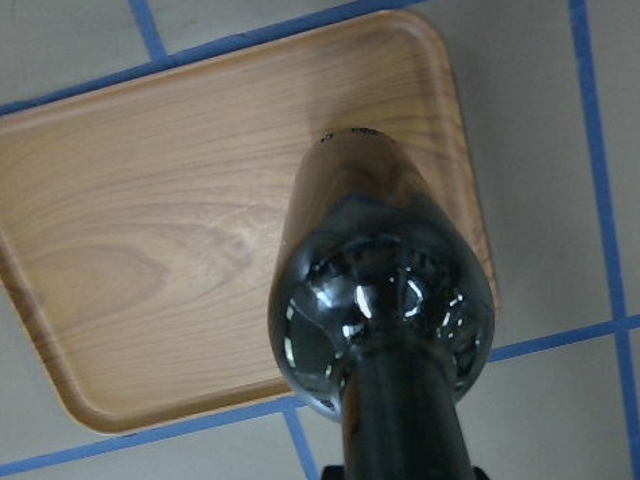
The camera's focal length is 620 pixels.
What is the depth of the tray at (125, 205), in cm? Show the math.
Actual span ≈ 22.7 cm
Opposite edges: (185, 67), (276, 396)
Span in pixels = √((276 - 185)² + (396 - 67)²) = 341 px
Depth = focal length · actual span / span in pixels = 620 · 22.7 / 341 = 41.3 cm
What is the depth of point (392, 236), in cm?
18.5
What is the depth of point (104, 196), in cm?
39.5
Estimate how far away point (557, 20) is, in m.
0.364
